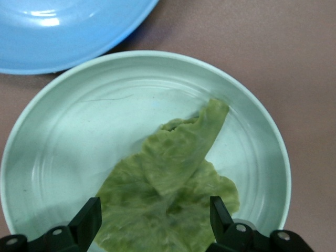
<question>Using the camera on my hand, how far up or down is the pale green plate at (63, 104) from where I point in cm?</question>
<answer>up: 7.7 centimetres</answer>
<question>Does reaching the pale green plate at (63, 104) mean moving the hand left or right?</question>
<answer>left</answer>
<question>Give me the in-plane correction for aiming the gripper at the lettuce at (168, 184). Give it in cm.</question>
<answer>right: 1.0 centimetres / up: 2.0 centimetres</answer>
<question>offset fingertips→the blue plate at (68, 26), gripper frame, all three axes
Give it in cm.</question>
<answer>left: 5.8 centimetres / up: 13.1 centimetres / back: 0.9 centimetres</answer>
